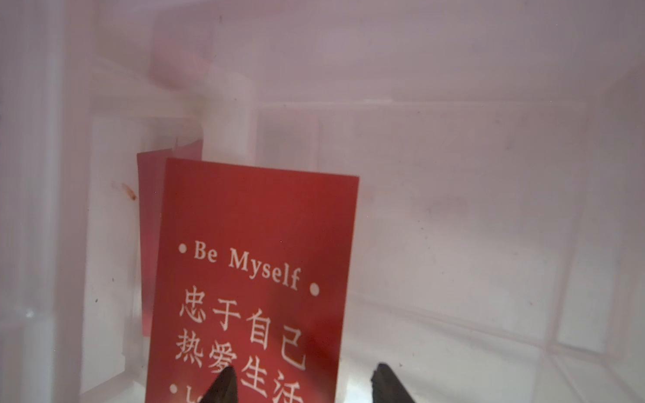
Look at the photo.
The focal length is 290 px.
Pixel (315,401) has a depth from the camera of 0.106 metres.
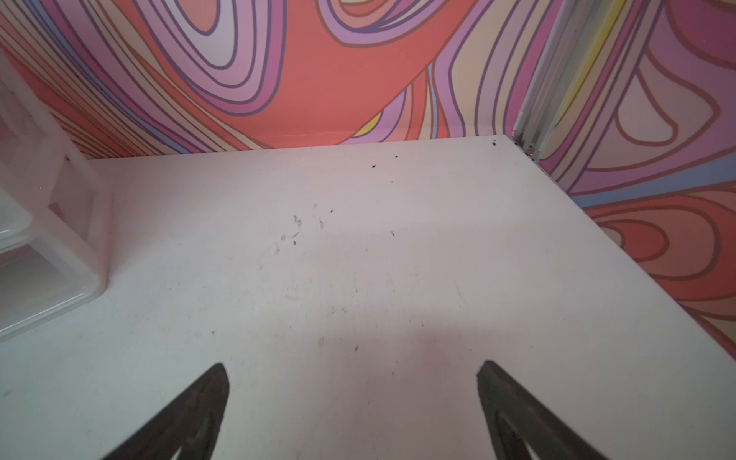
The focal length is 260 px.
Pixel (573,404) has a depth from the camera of 0.155 metres.
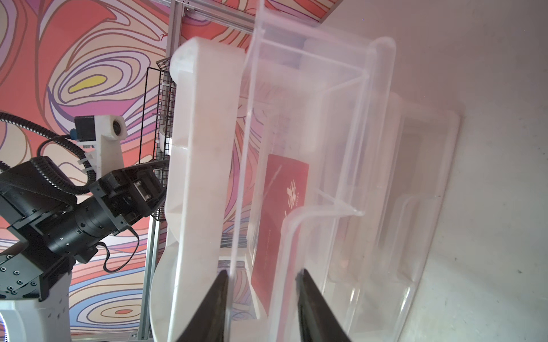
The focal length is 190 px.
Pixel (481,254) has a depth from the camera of 0.151 metres.
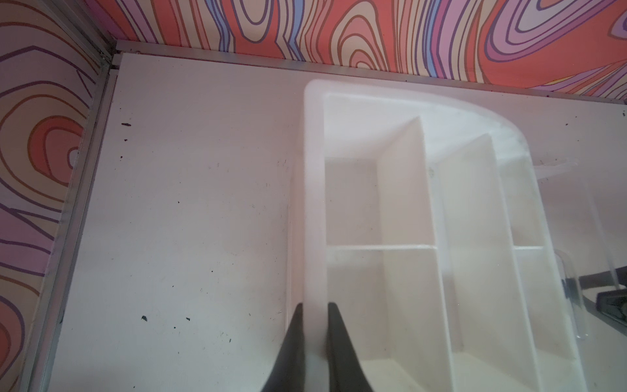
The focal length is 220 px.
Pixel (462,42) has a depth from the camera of 0.414 metres.
